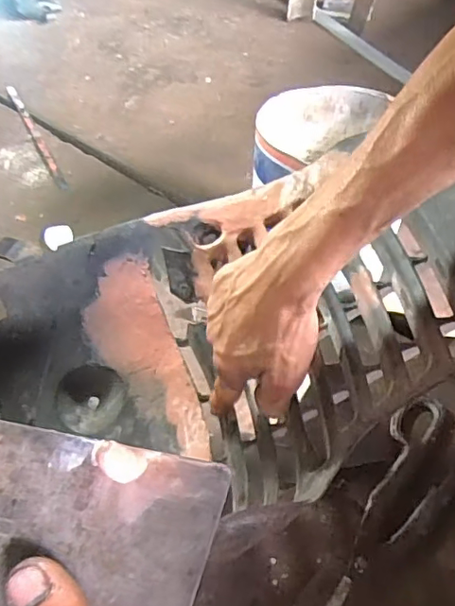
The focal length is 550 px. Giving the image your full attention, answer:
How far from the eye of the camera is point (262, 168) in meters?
0.559

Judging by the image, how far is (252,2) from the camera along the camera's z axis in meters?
1.186

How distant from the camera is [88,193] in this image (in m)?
0.766

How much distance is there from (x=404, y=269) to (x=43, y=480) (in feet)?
0.905

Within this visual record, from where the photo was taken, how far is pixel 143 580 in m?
0.186

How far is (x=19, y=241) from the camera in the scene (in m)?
0.704

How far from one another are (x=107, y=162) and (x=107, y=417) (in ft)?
1.478

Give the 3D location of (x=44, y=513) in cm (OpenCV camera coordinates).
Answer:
(-6.5, 7.5, 19.4)

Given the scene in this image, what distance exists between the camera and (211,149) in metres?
0.861

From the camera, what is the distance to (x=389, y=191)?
0.309 meters

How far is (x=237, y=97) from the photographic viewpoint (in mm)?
955

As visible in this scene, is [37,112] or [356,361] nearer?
[356,361]

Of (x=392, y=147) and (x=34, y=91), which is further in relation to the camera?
(x=34, y=91)

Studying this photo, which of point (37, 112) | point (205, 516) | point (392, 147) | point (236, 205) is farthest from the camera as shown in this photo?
point (37, 112)

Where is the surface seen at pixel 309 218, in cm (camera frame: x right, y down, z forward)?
(4.9, -5.0, 33.2)

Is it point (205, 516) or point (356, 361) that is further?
point (356, 361)

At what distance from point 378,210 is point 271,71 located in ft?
2.588

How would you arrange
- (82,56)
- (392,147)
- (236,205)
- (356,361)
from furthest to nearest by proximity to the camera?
(82,56)
(236,205)
(356,361)
(392,147)

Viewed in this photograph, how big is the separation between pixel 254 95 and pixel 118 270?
59.4cm

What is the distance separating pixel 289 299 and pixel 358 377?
8.4 cm

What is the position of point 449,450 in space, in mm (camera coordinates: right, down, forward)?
(221, 147, 540)

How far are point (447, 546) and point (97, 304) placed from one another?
377 mm

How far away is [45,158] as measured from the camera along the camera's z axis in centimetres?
81.1
